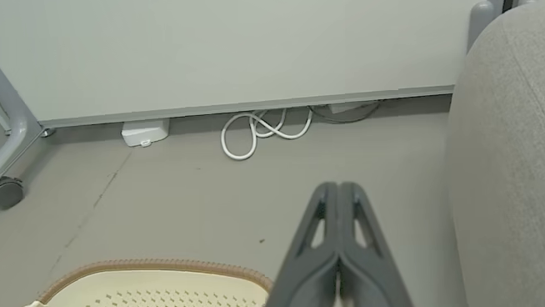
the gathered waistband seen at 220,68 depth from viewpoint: no gathered waistband in this image
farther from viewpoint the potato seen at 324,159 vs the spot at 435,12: no potato in view
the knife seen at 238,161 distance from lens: not found
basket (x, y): 144,266
